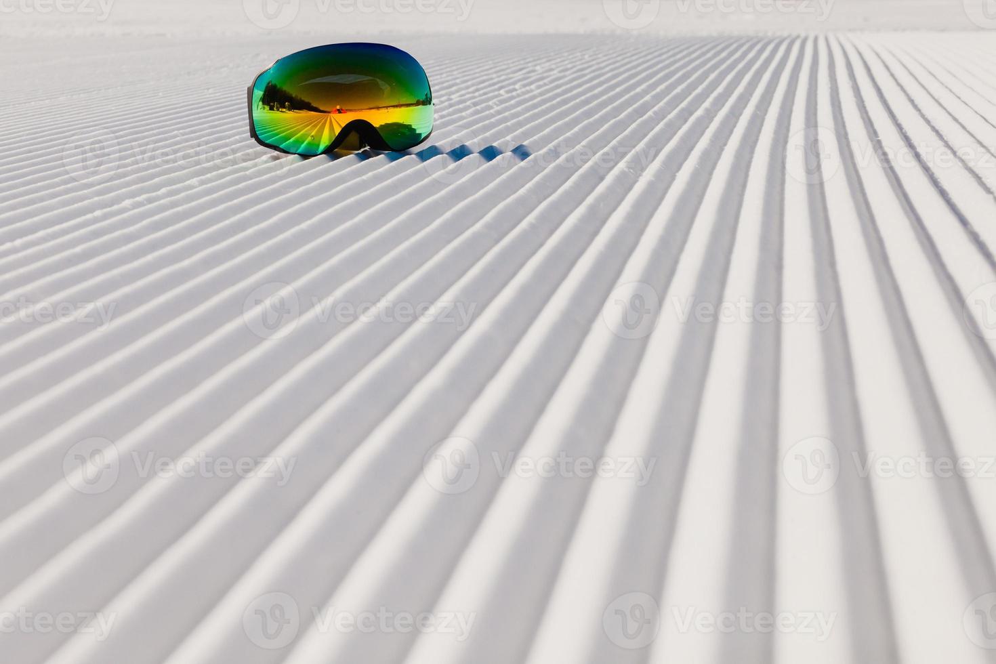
- Work out how far the rainbow-colored lens @ (343, 99) is from the camera's viewpoint. No need to be exact.
- About 83 cm
- Whats the length of the rainbow-colored lens @ (343, 99)
No need to be exact.
- About 17 cm
